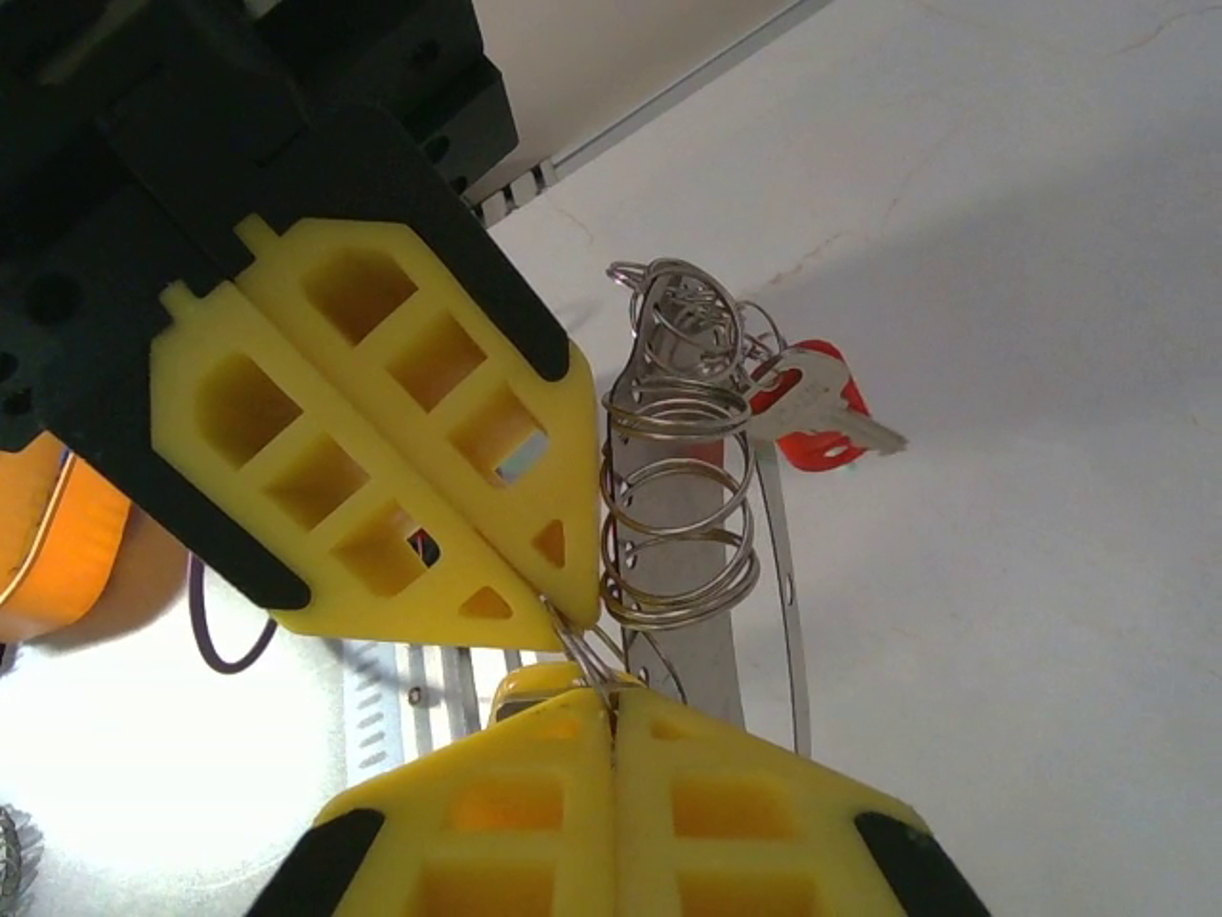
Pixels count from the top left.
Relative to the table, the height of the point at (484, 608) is 0.24 meters.
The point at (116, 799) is 0.00 meters above the table.
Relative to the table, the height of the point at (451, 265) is 0.27 meters.
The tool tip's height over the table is 0.23 meters.
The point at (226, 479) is 0.27 meters above the table.
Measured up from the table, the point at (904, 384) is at 0.00 meters.
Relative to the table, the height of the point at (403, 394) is 0.27 meters.
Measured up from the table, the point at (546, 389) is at 0.26 meters.
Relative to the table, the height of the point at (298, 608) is 0.26 meters.
